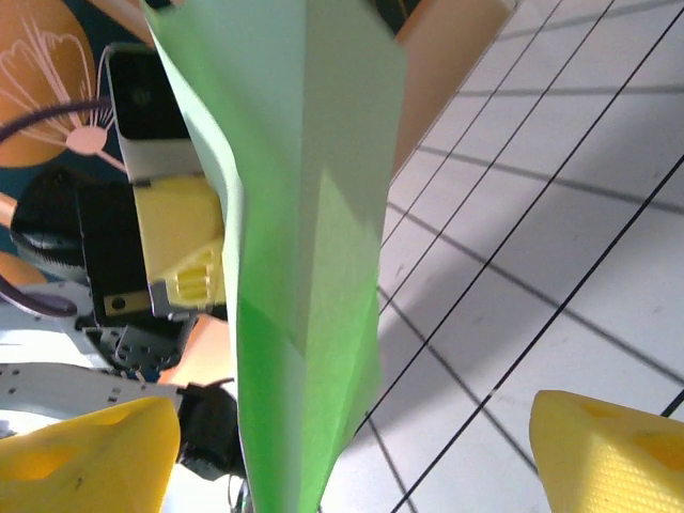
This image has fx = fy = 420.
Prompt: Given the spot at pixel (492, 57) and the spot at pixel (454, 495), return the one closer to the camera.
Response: The spot at pixel (454, 495)

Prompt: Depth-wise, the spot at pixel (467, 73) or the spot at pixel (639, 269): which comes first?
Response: The spot at pixel (639, 269)

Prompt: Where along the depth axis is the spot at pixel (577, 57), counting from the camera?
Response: About 0.464 meters

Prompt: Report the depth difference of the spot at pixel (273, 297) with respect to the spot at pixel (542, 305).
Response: About -0.221 meters

